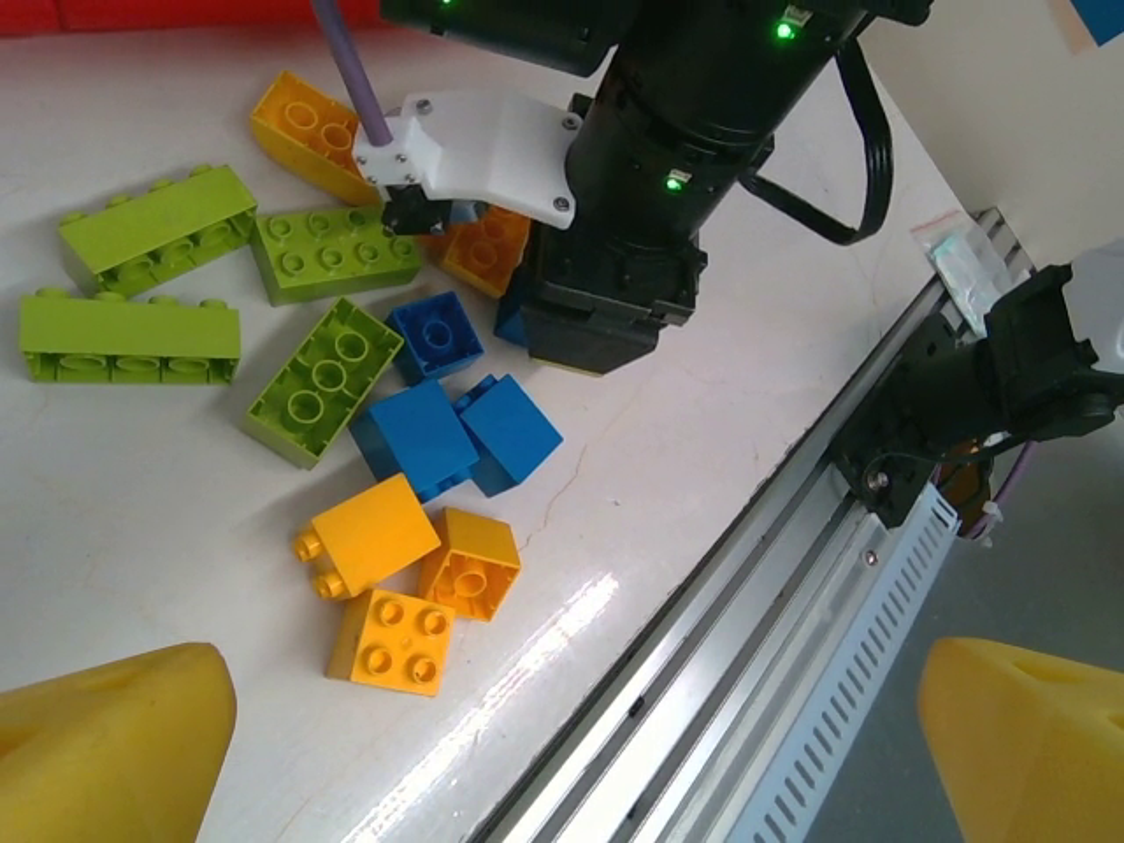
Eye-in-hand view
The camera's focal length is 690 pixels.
In the camera image, the green brick at column 102, row 338 is absent from which side of the small blue brick at column 411, row 434: left or right?
Answer: right
To crop away whatever lies beyond the long green lego at column 309, row 403, on the side opposite the green brick at column 102, row 338, which edge of the image would you trim, left or right?
Answer: right
Suppose the image is mirrored across its vertical midline. Is the long green lego at column 309, row 403 then left or right of centre?
Answer: right
